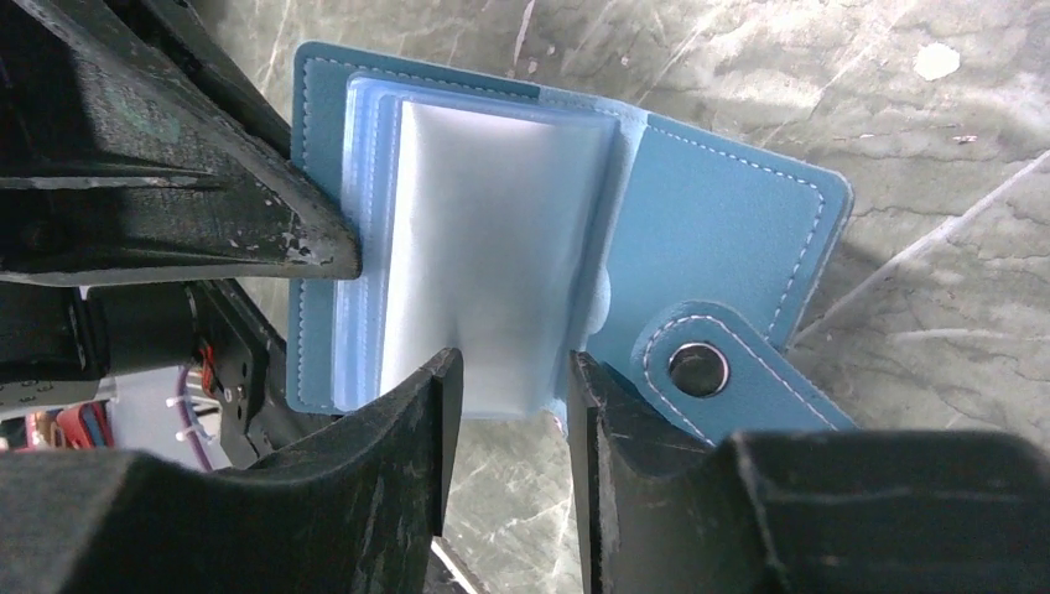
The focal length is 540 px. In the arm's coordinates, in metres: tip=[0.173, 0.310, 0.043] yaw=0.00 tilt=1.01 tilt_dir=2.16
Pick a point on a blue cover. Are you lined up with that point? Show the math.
Blue cover: pixel (723, 215)
Spot straight below the gripper: (524, 359)
Gap right in the picture ≈ 0.055 m
Gap up in the picture ≈ 0.039 m
Picture right, in the arm's axes = (cos(yaw), sin(yaw)) = (cos(0.00), sin(0.00)) = (1.000, 0.000)
Picture up, in the arm's axes = (-sin(yaw), cos(yaw)) = (0.000, 1.000)
Move = gap right · picture right + gap up · picture up = 0.055 · (1.000, 0.000) + 0.039 · (0.000, 1.000) = (0.055, 0.039) m
Target = tip + move = (0.173, 0.310) + (0.055, 0.039) = (0.228, 0.349) m
Length of the move = √(0.055² + 0.039²) = 0.067 m
Lined up (within 0.02 m)? 0.067 ≥ 0.02, so no
